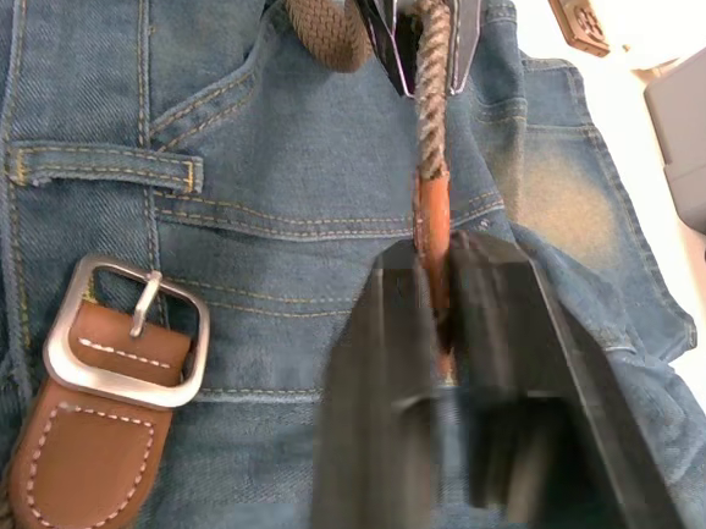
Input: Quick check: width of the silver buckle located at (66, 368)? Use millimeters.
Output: 41 millimeters or so.
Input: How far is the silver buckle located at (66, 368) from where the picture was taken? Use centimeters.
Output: Maybe 11.2 centimeters.
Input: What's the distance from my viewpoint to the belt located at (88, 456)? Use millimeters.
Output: Roughly 112 millimeters.
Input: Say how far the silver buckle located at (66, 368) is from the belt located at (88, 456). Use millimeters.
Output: I get 21 millimeters.
